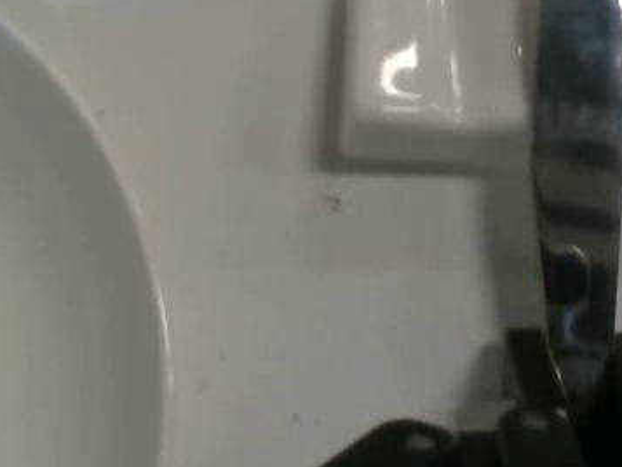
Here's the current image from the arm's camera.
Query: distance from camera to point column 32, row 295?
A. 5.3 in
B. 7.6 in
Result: B.
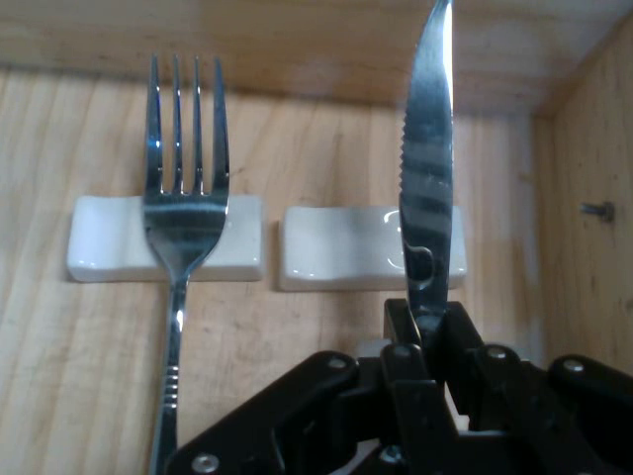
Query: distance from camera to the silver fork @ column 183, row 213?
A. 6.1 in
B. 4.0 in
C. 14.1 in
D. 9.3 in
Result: D.
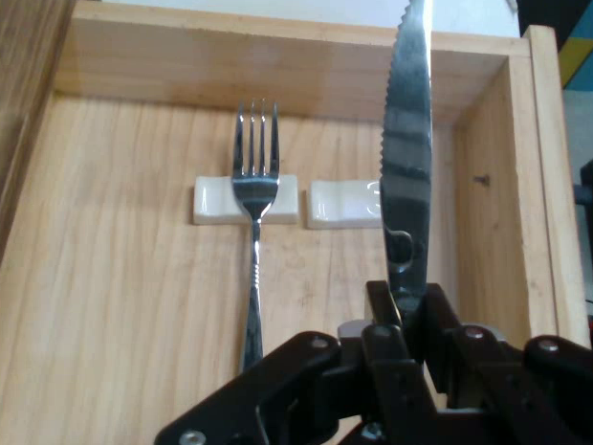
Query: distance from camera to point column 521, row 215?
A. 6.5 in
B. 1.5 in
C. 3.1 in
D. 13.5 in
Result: D.
